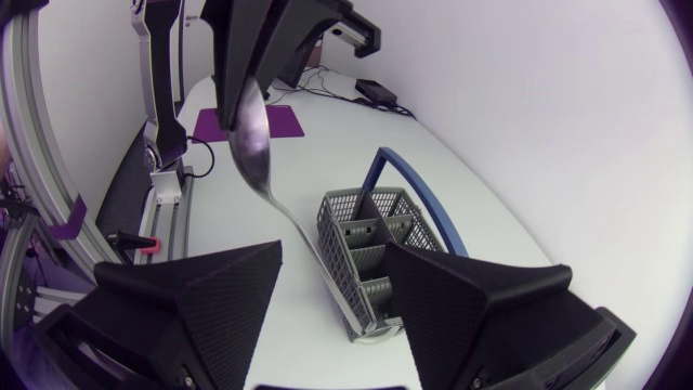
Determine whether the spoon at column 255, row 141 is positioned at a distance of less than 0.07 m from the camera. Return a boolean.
False
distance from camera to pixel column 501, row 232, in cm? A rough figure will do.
57
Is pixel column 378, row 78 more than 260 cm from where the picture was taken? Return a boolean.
False
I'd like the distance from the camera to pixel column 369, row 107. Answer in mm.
1070
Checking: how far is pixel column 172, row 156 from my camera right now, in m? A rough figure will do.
0.38
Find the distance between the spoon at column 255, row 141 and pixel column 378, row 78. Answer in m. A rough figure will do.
1.38
